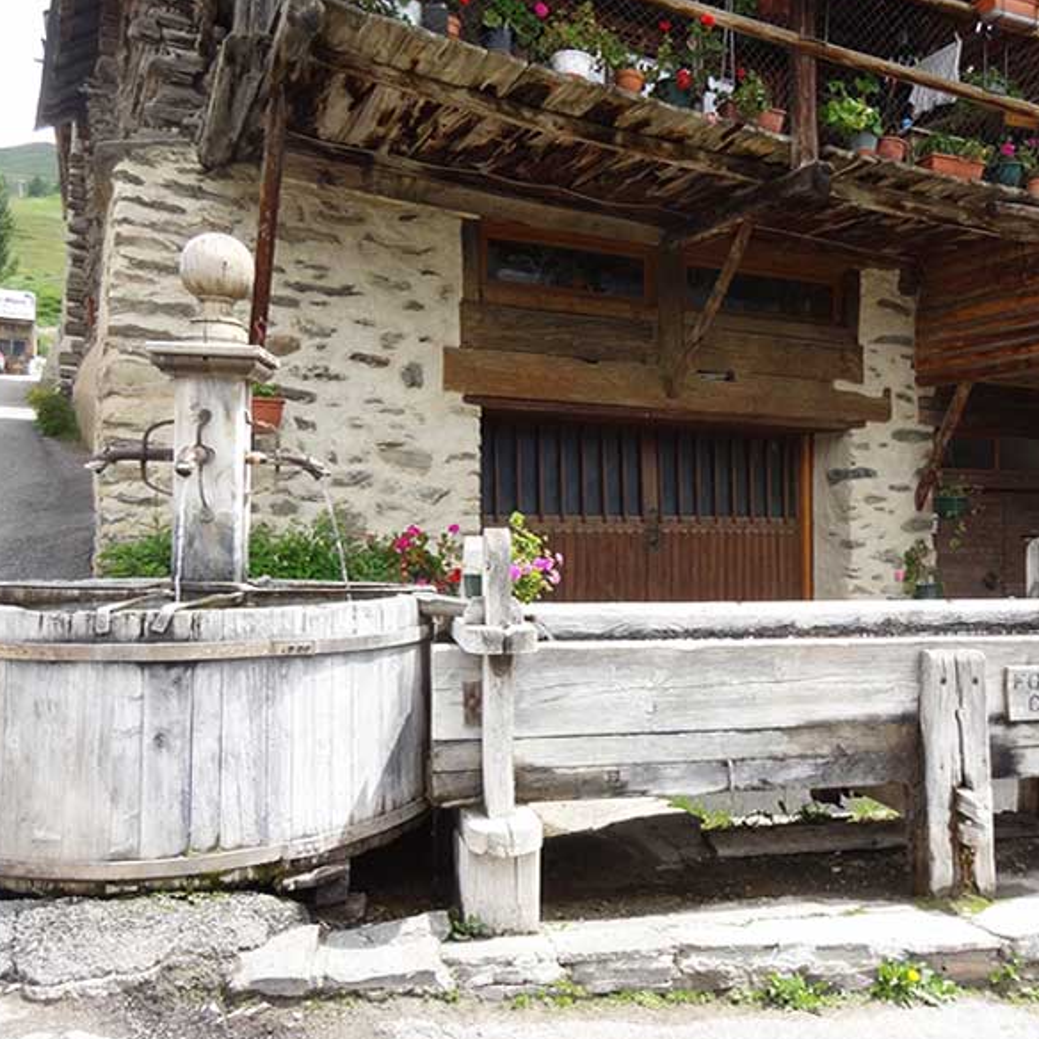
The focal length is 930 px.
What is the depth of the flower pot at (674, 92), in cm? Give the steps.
Opposite edges: (653, 85), (699, 102)
True span ≈ 32.8 cm
Apparent span = √((699 - 653)² + (102 - 85)²) = 49 px
Distance = focal length · true span / apparent span = 930 · 32.8 / 49 = 622.5 cm
